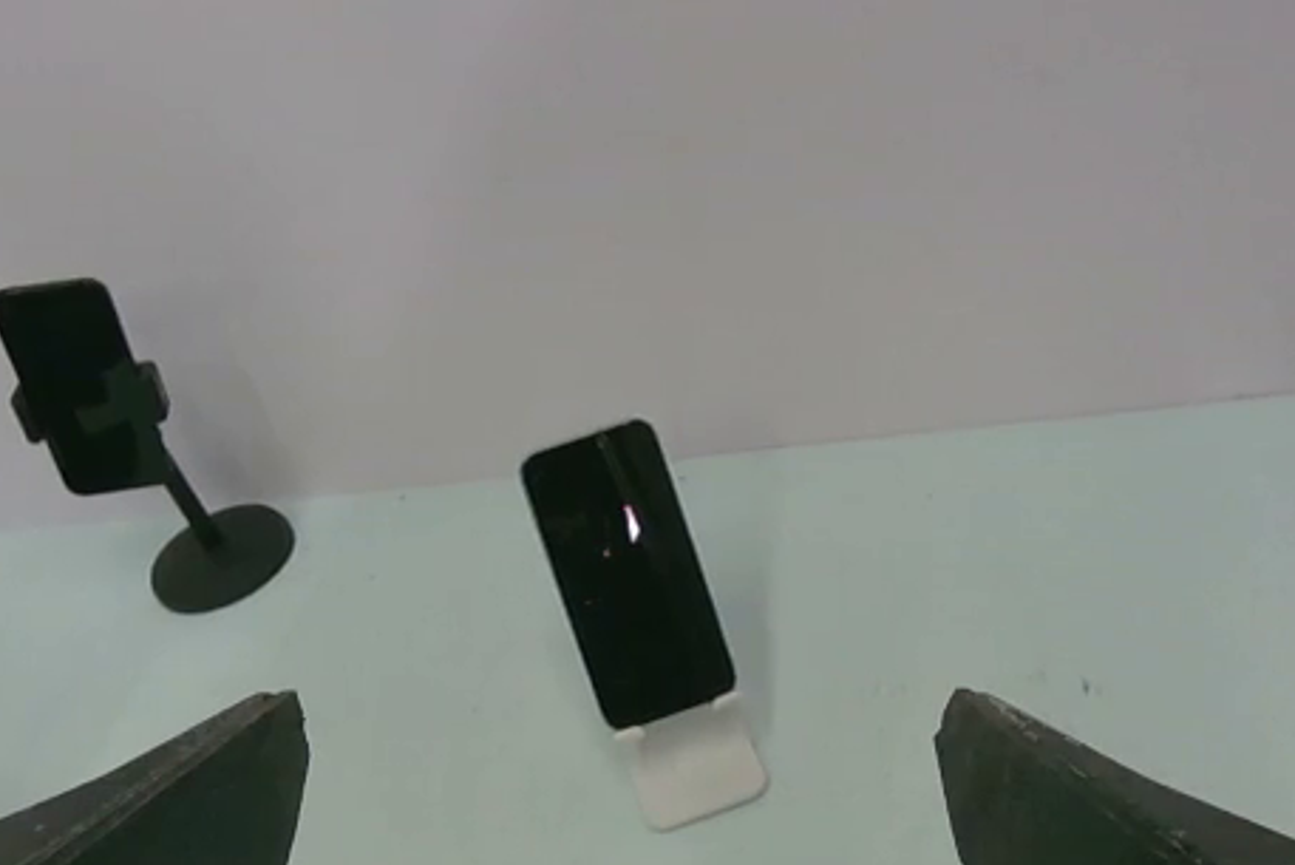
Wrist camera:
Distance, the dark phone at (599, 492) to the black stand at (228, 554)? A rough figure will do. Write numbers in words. Four hundred ten millimetres
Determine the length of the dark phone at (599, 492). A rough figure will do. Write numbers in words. One hundred forty millimetres
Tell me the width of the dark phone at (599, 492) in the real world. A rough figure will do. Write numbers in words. Seventy millimetres
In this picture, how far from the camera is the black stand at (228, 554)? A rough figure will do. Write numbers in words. Eight hundred twenty-nine millimetres
